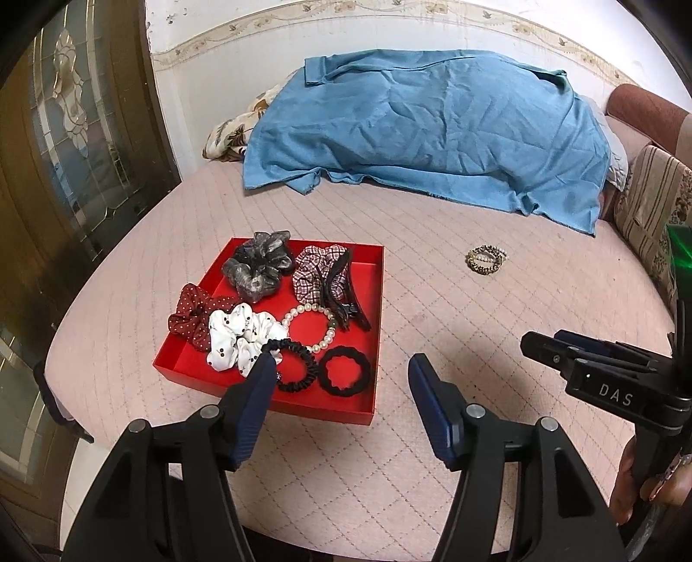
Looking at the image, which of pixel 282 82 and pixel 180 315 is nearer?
pixel 180 315

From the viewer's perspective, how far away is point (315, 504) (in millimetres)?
176

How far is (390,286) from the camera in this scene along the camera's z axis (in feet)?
1.170

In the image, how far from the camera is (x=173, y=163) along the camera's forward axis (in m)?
0.923

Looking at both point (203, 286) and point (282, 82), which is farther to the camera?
point (282, 82)

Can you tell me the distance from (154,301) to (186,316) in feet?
0.493

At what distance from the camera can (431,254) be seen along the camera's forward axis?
1.317ft

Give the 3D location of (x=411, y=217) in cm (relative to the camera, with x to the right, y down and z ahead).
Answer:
(12.7, -13.7, 47.6)

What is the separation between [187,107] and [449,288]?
125.2 centimetres

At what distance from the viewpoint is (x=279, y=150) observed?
0.583m

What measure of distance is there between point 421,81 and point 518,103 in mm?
271

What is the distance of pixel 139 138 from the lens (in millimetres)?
704

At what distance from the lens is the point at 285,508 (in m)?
0.173

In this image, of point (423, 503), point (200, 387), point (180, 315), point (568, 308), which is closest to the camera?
point (423, 503)

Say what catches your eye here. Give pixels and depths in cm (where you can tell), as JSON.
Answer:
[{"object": "red tray", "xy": [373, 302]}, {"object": "pearl bracelet", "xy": [312, 324]}, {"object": "blue cloth", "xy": [432, 126], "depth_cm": 48.4}, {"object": "glazed wooden door", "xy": [73, 143]}]

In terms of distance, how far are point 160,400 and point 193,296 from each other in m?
0.133

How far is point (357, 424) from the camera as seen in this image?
227 millimetres

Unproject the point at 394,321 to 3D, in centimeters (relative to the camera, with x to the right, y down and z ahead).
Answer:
(6.1, 3.8, 31.6)
